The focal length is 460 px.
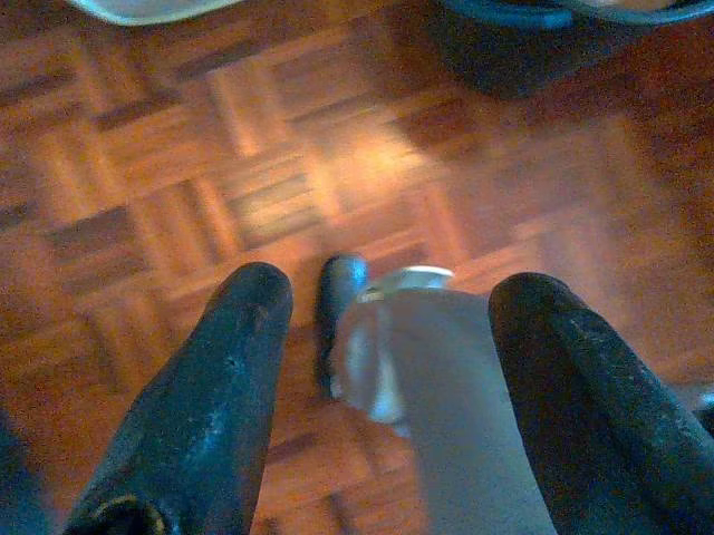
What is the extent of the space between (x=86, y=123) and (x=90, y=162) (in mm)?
51

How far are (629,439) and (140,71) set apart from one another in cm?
69.0

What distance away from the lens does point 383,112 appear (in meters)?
0.62

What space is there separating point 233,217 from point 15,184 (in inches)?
11.45

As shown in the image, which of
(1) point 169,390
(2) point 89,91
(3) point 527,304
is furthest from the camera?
(2) point 89,91

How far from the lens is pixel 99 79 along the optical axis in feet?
1.92

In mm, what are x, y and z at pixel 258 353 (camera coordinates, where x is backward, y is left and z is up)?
(-72, 16, -14)

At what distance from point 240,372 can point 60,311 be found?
667 mm

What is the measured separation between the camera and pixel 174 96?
599 mm

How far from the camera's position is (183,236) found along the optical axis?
61.9 centimetres

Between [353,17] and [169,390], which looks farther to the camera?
[353,17]

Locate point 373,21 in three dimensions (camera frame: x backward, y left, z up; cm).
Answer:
(-61.4, -2.0, 33.9)

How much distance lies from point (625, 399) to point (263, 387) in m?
0.05

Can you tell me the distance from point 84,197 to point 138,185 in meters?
0.07

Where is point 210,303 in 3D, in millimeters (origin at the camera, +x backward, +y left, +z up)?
(-81, 27, -6)

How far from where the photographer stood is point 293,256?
24.77 inches

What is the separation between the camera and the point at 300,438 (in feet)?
2.04

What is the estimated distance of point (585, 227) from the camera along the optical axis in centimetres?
65.7

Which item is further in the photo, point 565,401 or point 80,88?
point 80,88

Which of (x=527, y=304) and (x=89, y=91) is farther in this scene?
(x=89, y=91)

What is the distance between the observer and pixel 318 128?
2.015 ft

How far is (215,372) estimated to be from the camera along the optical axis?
2.48 inches

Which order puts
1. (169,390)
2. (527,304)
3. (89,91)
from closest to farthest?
(169,390)
(527,304)
(89,91)
